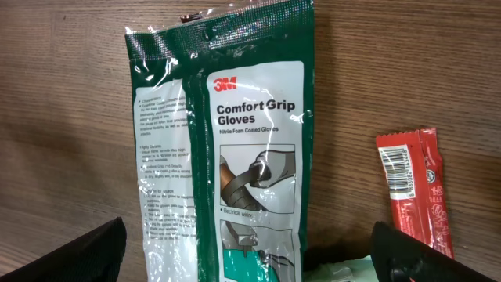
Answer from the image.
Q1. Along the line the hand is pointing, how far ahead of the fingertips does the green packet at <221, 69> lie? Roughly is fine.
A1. 0.09 meters.

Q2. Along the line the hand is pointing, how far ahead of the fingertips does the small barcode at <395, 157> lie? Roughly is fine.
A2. 0.06 meters.

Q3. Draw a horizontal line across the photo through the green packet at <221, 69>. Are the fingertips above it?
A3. No.

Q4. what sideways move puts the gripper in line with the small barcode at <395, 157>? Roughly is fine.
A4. Right: 0.09 meters.

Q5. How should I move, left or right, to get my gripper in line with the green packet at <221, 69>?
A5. Left.

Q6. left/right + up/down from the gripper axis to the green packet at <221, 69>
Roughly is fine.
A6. Left: 0.02 meters; up: 0.05 meters.

